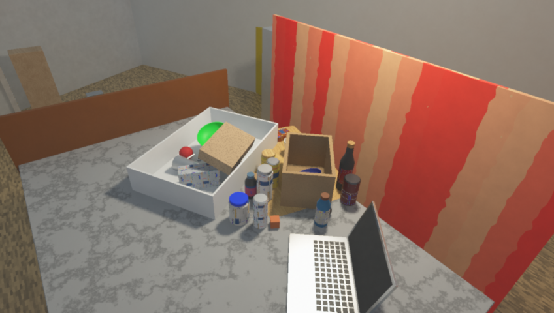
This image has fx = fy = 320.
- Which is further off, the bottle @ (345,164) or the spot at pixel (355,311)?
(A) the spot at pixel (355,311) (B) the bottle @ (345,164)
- (B)
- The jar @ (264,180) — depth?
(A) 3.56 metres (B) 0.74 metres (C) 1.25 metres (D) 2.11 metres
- (C)
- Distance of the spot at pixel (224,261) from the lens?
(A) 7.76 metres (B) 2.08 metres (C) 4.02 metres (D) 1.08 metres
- (D)
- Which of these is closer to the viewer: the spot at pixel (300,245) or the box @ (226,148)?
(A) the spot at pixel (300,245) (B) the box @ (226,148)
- (A)
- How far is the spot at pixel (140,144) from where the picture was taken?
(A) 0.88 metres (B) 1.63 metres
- (B)
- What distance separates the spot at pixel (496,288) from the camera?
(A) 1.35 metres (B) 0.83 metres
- (A)
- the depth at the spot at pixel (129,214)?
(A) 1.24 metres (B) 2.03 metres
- (A)
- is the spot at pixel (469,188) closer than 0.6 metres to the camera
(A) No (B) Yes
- (A)
